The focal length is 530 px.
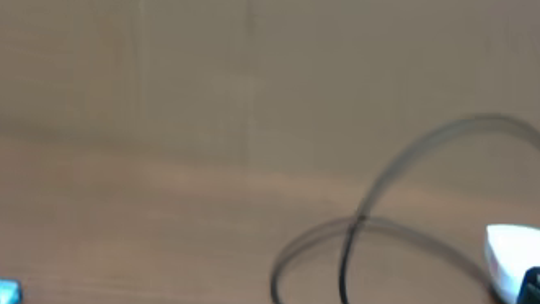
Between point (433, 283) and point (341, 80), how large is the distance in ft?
0.821

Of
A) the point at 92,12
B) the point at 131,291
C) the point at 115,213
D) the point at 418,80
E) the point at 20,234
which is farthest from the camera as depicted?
the point at 92,12

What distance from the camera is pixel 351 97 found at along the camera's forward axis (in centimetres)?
62.2

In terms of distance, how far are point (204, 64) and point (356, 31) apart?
190 mm

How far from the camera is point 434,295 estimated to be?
1.502ft

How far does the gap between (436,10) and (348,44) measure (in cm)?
10.2

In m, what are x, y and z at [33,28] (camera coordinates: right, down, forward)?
(-0.318, -0.165, 0.690)

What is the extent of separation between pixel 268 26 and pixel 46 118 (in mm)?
350

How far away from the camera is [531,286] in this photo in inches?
3.76

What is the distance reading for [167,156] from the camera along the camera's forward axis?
27.38 inches

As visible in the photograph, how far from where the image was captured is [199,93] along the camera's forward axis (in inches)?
26.21

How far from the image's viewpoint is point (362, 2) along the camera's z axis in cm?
57.8

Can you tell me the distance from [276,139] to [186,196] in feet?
0.449

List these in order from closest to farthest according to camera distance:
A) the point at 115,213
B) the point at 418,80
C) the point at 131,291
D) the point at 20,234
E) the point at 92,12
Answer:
1. the point at 131,291
2. the point at 20,234
3. the point at 115,213
4. the point at 418,80
5. the point at 92,12

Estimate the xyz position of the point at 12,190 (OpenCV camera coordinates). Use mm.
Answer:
(-290, 42, 595)

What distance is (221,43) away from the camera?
0.634 meters

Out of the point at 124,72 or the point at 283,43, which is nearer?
the point at 283,43

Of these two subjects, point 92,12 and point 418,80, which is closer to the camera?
point 418,80

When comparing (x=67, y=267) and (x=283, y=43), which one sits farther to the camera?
(x=283, y=43)

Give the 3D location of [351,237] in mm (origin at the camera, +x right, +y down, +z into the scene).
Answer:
(80, 82, 532)

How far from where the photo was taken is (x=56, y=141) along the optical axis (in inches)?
28.69

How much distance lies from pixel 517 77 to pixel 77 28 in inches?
21.10

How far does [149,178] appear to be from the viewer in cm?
63.3
